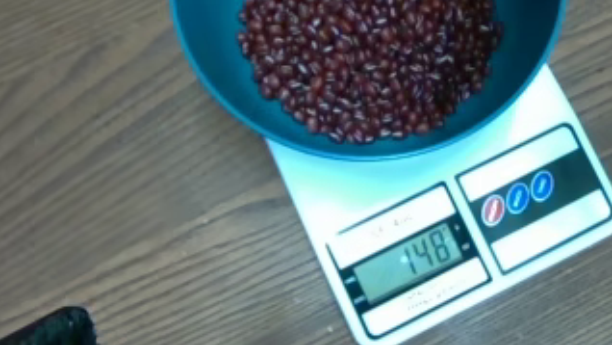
### Please report the distance between the lens and the white square scale at column 561, row 191.
It's about 31.1 cm away.

### how far between the white square scale at column 561, row 191 and the display at column 408, row 255
approx 8.6 cm

### distance from camera to the point at column 102, row 247?
I'd estimate 35.9 cm.

### Depth check: which is nearer the camera, the point at column 149, row 318 or the point at column 368, row 66?
The point at column 368, row 66 is the nearer one.

### the depth at the display at column 408, row 255?
Maybe 31.8 cm.

### Which is the closer of the two, the point at column 224, row 16 or the point at column 116, row 212?
The point at column 224, row 16 is closer.

### If you stretched a string from the point at column 149, row 318 straight to the point at column 102, row 247, how long would it be?
I'd say 4.6 cm.

### Estimate how far from the lens the point at column 510, row 199 is.
31.4 cm or so.

